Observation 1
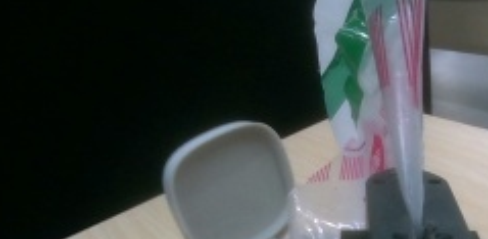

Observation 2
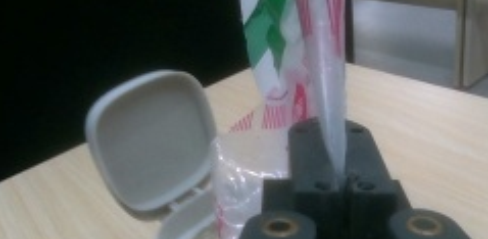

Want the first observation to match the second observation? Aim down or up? down
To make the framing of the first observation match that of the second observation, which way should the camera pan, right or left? right
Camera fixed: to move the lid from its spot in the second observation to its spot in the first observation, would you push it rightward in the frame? yes
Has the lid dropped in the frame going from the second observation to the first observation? yes
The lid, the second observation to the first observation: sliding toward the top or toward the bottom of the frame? toward the bottom
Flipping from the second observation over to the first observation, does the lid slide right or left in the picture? right
